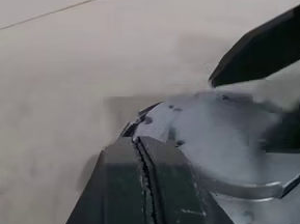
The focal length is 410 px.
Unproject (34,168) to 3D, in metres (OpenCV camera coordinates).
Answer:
(-0.064, 0.032, 0.226)

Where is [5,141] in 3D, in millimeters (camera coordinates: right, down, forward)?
(-87, 18, 242)

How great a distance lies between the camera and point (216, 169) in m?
0.172

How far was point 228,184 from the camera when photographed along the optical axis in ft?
0.549

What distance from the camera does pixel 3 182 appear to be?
0.711 ft

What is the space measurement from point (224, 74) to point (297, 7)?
0.161ft

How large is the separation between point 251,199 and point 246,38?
0.093 metres

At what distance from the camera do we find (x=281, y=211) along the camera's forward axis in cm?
16.8

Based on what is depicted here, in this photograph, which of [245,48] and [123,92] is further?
[123,92]

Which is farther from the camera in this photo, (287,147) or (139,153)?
(287,147)

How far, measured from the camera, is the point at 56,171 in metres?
0.224

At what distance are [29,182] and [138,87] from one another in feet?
0.349

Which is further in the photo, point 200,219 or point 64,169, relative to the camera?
point 64,169

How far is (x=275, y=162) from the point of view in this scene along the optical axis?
17.8cm

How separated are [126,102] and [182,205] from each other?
209 mm

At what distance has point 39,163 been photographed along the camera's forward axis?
0.229 metres

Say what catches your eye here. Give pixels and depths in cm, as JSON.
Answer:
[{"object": "housing", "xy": [275, 221], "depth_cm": 16.5}]

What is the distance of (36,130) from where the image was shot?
0.821 feet
